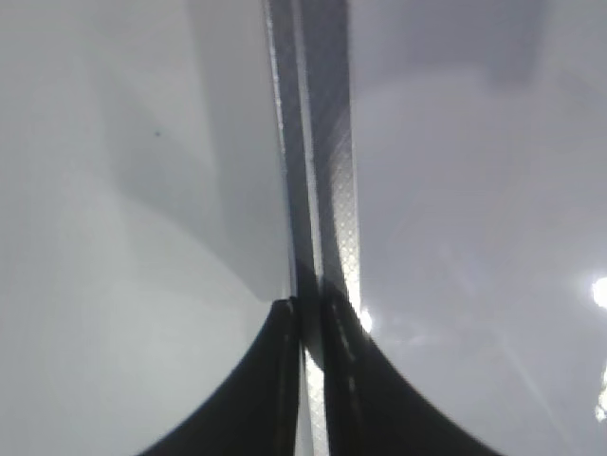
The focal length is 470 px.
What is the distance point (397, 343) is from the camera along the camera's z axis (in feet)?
0.432

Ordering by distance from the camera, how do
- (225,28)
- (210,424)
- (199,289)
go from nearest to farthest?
(210,424)
(225,28)
(199,289)

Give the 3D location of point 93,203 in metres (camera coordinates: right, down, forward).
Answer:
(-0.050, -0.002, 0.111)

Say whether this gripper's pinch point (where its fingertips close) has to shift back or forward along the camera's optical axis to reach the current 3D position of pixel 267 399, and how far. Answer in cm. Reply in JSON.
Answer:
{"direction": "back", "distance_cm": 4.5}

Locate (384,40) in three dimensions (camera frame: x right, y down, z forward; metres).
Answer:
(0.017, -0.037, 0.100)

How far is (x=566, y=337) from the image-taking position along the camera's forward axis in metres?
0.136

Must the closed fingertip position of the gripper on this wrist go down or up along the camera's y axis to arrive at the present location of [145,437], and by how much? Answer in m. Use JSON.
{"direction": "down", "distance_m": 0.033}

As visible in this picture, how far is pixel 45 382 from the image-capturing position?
0.132m

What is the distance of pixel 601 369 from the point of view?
143 mm

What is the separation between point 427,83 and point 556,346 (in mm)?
88

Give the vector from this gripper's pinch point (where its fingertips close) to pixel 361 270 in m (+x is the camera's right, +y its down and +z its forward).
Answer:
(0.012, -0.020, 0.000)

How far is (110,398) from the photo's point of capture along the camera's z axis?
0.136 meters

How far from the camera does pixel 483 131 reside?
0.109 m

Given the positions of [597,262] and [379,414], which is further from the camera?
[597,262]

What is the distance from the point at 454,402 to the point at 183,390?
0.082 m

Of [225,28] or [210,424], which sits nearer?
[210,424]

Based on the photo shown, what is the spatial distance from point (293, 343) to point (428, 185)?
4.9cm

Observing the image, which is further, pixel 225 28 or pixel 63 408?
pixel 63 408

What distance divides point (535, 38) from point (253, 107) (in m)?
0.064

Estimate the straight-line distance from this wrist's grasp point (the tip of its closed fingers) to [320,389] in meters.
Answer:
0.025

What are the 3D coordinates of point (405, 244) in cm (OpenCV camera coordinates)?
(2.6, 0.8, 11.8)

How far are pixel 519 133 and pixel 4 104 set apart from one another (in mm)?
115

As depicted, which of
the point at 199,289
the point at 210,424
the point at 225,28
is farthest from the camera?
the point at 199,289

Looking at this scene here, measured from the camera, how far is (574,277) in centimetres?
12.7

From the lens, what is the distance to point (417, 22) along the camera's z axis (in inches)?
3.96

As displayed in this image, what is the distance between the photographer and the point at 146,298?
12.3cm

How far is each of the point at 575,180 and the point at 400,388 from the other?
7.3 centimetres
